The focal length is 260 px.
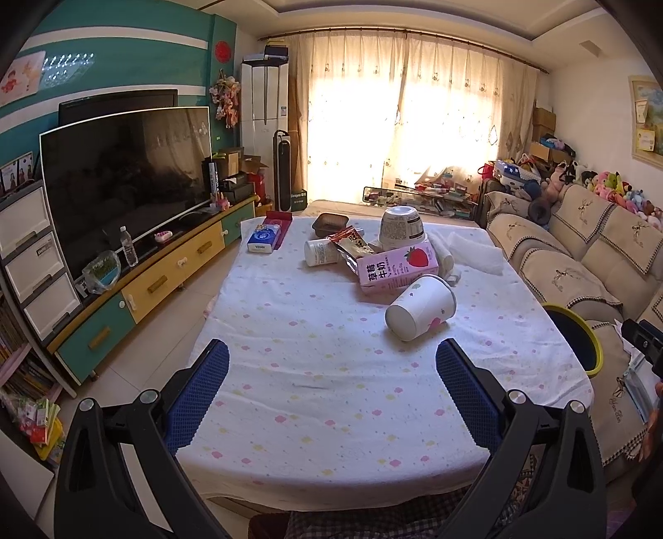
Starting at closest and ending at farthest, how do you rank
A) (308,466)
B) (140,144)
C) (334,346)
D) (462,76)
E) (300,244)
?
(308,466), (334,346), (300,244), (140,144), (462,76)

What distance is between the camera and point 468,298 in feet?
1.339

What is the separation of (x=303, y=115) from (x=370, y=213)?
1.511 meters

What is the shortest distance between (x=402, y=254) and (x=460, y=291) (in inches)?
5.43

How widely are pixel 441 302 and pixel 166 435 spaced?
13.84 inches

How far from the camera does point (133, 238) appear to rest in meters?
1.300

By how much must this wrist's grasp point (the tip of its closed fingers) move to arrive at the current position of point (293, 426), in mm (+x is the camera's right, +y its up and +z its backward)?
(-38, -127, -103)

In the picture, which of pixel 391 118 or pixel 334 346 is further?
pixel 391 118

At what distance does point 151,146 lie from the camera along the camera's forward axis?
4.162 feet

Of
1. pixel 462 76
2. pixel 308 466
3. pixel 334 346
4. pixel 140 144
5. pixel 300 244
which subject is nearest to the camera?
pixel 308 466

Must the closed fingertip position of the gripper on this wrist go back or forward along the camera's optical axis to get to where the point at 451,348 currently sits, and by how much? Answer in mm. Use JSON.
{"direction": "back", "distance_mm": 33}

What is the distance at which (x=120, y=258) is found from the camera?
1167 millimetres

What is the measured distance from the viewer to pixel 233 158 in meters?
1.976

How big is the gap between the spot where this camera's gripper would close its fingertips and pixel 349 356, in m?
0.203

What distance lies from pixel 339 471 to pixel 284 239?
49.0cm

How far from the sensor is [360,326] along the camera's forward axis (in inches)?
14.31

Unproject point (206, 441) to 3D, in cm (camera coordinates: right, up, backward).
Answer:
(-13.1, -17.8, -20.3)

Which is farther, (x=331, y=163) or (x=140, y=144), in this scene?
(x=331, y=163)

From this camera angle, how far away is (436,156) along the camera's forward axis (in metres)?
2.584

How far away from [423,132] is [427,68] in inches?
32.47

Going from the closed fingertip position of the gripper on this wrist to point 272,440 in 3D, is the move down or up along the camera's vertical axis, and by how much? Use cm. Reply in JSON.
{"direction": "down", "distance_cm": 13.7}

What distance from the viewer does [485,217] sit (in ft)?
7.273

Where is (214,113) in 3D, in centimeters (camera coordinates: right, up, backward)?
(-113.3, 157.7, -196.3)

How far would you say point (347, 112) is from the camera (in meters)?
2.559

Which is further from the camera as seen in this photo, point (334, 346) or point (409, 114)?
point (409, 114)

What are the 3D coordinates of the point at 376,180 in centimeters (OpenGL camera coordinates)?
(56.5, 112.1, -291.9)

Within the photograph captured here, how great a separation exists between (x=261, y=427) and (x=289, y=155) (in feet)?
8.560
